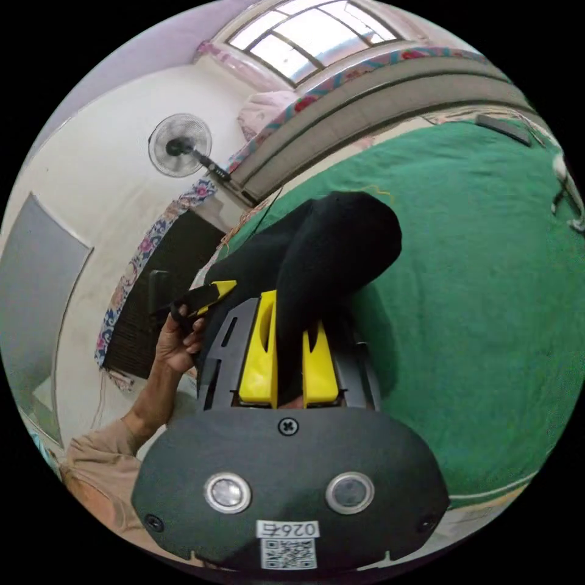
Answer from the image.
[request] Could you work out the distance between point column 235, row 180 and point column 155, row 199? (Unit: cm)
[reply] Best guess: 74.4 centimeters.
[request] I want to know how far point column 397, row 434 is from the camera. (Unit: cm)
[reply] I'd say 4.0 centimeters.
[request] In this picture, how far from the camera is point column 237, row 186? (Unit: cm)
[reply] Its depth is about 125.0 centimeters.
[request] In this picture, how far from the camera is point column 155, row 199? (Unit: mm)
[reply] I'd say 1020 millimeters.
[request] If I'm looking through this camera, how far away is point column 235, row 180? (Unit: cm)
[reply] That's 132.8 centimeters.
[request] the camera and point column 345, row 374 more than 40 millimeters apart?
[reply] yes
